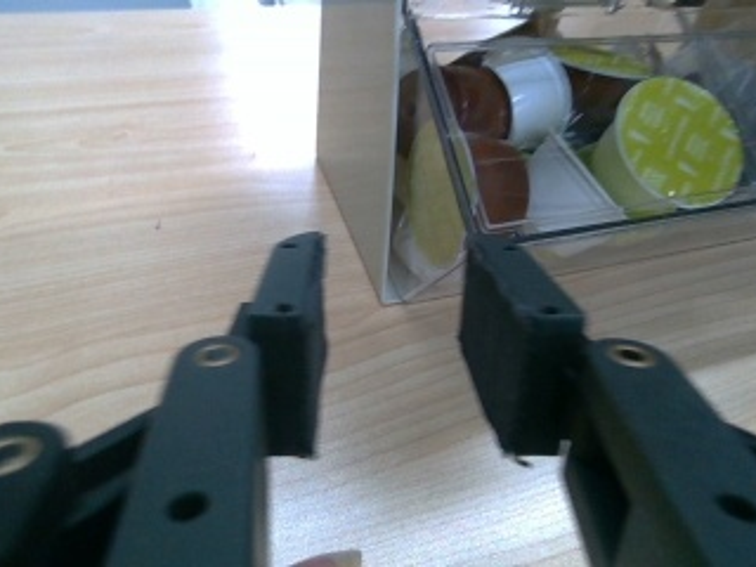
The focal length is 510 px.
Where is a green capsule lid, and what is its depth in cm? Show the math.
Position in the image: (676, 140)
Edges: (620, 112), (740, 172)
Apparent span = √((740 − 620)² + (172 − 112)²) = 134 px
Actual span ≈ 5.3 cm
Distance from the camera = focal length × actual span / apparent span = 510 × 5.3 / 134 = 20.2 cm
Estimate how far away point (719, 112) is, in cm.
20.0
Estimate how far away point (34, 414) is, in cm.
19.2
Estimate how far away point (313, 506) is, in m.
0.18
